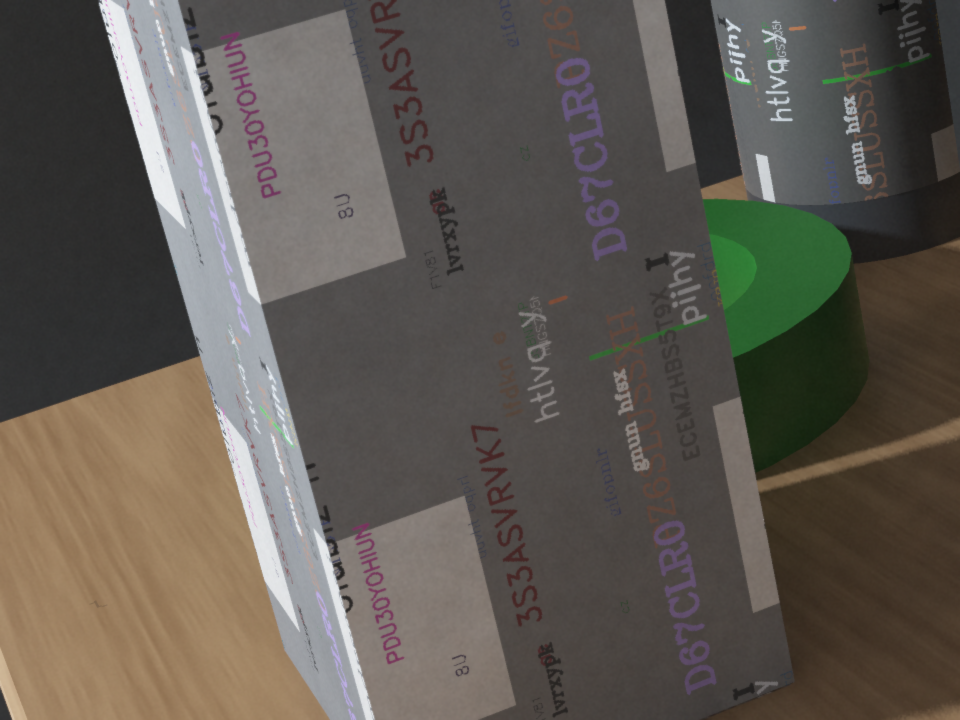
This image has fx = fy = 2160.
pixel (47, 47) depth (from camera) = 22.1 inches.
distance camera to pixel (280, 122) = 11.1 inches.
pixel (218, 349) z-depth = 13.3 inches.
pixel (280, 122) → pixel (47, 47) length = 11.7 inches.
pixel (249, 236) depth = 11.2 inches.
